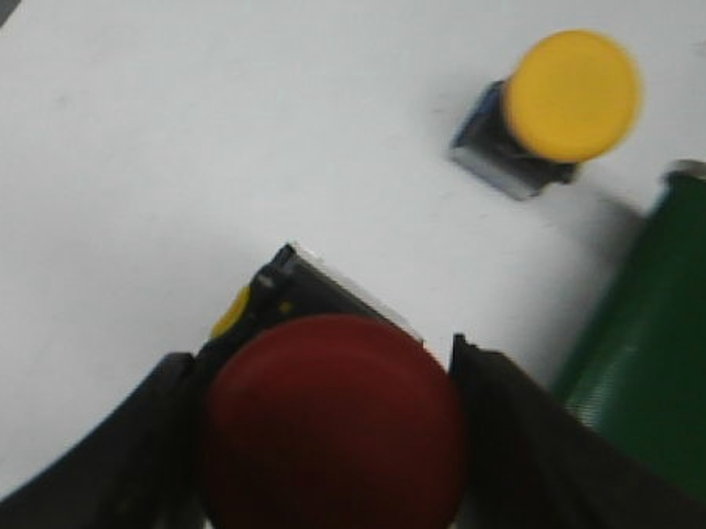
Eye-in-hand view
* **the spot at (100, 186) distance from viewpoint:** 28.4 centimetres
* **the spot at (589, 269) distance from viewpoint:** 29.5 centimetres
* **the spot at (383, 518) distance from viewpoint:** 10.6 centimetres
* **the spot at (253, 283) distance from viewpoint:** 15.4 centimetres
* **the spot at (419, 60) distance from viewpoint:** 29.6 centimetres
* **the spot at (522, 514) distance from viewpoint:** 9.3 centimetres
